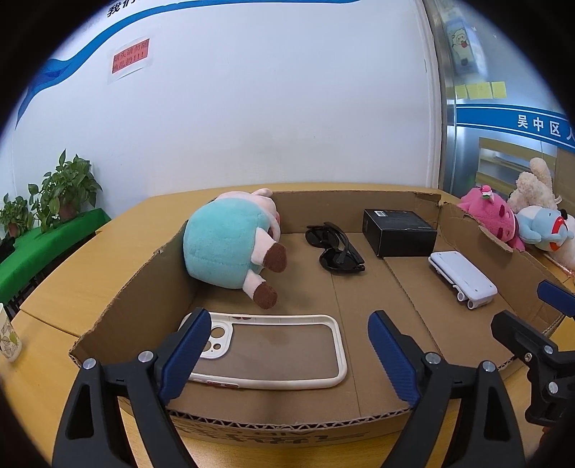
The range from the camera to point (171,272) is 0.197 m.
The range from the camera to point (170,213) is 0.576 m.
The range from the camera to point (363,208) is 0.383 m.
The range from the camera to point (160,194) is 0.857 m.
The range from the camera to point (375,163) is 0.839 m.
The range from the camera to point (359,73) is 0.648 m.
